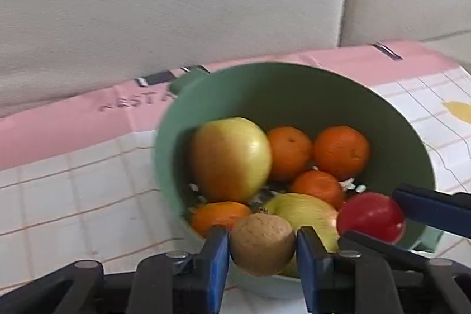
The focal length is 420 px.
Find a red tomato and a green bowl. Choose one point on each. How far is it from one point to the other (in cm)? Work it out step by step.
Red tomato: at (371, 215), depth ~ 17.3 cm
Green bowl: at (309, 99), depth ~ 35.3 cm
Difference in the image plane ~ 6.6 cm
Depth difference = 35.3 - 17.3 = 18.0 cm
Distance = sqrt(difference in the image plane**2 + depth difference**2) = sqrt(6.6**2 + 18.0**2) = 19.2 cm
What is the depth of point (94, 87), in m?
0.438
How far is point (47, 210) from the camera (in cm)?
29.7
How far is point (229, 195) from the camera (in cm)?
30.0
